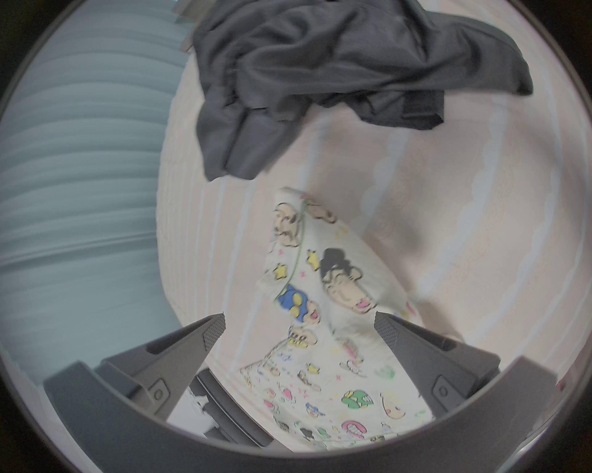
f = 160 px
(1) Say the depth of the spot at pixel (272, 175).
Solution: 18.9 centimeters
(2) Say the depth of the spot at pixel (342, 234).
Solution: 12.5 centimeters
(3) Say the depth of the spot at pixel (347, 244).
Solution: 12.1 centimeters
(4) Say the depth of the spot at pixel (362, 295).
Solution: 10.4 centimeters
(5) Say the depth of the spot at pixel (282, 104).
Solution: 10.1 centimeters
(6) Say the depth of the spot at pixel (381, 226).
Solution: 12.8 centimeters
